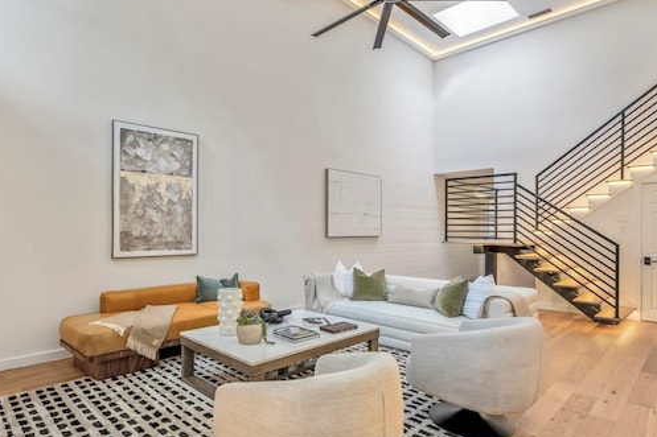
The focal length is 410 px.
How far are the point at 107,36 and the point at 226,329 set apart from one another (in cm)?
328

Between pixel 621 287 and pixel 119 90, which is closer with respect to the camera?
pixel 119 90

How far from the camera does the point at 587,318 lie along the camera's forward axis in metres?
6.03

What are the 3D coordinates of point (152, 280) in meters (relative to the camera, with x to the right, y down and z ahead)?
(-1.96, 0.69, 4.40)

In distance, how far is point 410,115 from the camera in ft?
27.3

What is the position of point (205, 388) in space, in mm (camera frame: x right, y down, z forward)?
(-944, 1308, 3010)

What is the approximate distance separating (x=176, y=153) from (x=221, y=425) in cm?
361

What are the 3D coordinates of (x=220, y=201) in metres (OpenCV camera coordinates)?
(-1.37, -0.21, 5.06)

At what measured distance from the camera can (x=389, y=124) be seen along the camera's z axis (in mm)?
7788

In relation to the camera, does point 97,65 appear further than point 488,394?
Yes

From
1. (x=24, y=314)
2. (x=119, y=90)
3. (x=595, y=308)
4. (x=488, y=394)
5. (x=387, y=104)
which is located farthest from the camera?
(x=387, y=104)

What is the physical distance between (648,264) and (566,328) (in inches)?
68.9

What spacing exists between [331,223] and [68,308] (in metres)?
3.80

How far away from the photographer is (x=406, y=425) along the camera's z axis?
2.60 metres

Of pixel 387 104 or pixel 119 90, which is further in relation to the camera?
pixel 387 104

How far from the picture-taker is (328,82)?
21.5 feet

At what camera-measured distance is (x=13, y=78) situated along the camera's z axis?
359 cm

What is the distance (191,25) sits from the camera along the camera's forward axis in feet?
15.9

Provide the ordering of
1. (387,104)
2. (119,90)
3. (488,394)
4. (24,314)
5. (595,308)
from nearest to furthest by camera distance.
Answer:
(488,394), (24,314), (119,90), (595,308), (387,104)

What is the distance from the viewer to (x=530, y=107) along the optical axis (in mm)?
7718

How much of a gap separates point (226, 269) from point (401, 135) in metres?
4.62

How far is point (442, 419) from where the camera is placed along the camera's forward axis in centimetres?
265

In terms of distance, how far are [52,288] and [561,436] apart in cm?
431
